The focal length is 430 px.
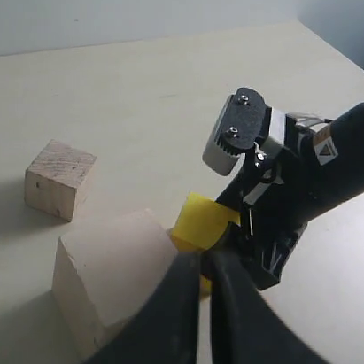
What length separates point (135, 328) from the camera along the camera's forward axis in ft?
0.263

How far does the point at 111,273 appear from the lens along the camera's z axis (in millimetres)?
323

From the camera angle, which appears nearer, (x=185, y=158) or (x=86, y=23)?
(x=185, y=158)

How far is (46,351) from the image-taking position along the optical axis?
0.353 m

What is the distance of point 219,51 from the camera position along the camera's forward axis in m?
0.779

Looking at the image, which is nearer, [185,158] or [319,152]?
[319,152]

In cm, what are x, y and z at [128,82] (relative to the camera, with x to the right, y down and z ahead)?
(-7.7, -14.6, 63.6)

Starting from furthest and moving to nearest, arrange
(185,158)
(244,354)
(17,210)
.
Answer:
(185,158)
(17,210)
(244,354)

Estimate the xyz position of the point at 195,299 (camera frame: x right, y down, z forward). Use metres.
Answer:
(0.003, 0.025, 0.094)

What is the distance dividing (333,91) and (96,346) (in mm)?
656

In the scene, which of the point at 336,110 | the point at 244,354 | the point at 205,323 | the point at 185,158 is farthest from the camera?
the point at 336,110

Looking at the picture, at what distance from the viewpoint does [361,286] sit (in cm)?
48.6

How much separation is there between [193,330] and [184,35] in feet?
2.472

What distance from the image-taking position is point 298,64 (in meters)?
0.835

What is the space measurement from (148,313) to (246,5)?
33.14 inches

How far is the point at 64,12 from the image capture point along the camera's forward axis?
1.986 ft

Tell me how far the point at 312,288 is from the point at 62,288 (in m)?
0.260

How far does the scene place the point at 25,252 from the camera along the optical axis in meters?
0.407

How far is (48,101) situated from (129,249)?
295 mm

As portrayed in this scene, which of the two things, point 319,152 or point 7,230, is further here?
point 7,230

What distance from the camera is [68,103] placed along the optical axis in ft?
1.860

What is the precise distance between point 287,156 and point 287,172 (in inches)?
0.51

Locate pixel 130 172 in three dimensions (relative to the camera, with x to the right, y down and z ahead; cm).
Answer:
(-6.0, -1.1, 51.1)
